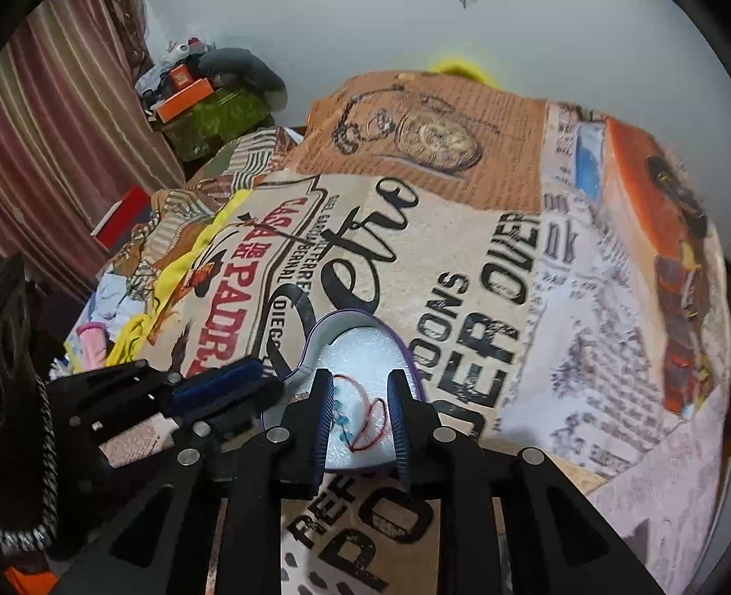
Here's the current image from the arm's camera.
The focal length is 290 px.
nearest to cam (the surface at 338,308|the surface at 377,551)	The surface at 377,551
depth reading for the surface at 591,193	32.3 cm
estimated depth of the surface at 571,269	20.9 cm
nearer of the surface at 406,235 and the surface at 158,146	The surface at 406,235
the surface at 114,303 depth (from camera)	55.8 cm
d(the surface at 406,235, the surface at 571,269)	15.6 cm
